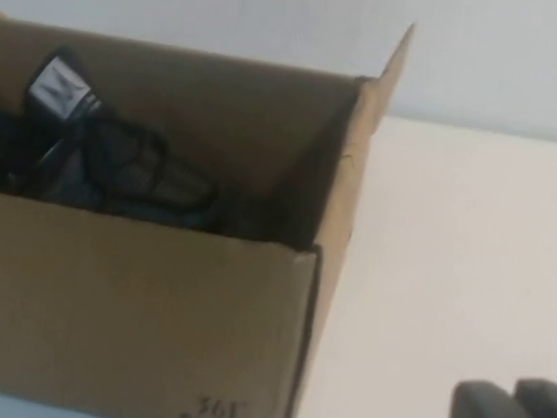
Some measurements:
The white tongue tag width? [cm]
The real-world width of the white tongue tag is close to 3.4 cm.
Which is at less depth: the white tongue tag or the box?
Of the white tongue tag and the box, the camera is closer to the box.
